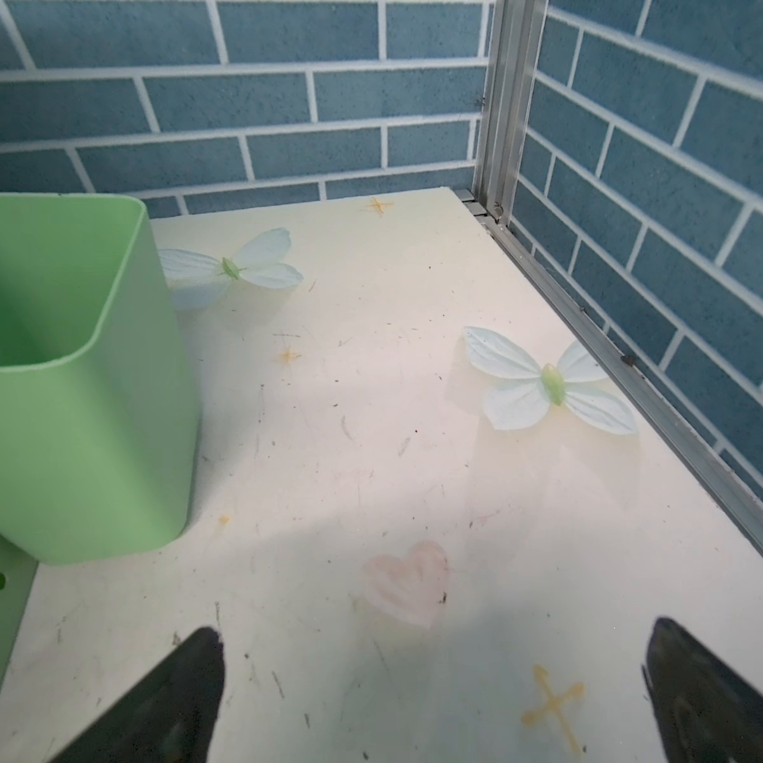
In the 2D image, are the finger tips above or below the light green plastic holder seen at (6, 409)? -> below
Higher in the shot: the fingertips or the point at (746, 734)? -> the fingertips
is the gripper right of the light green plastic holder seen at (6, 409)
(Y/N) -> Y
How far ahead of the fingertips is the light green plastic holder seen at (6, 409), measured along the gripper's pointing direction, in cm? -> 4 centimeters
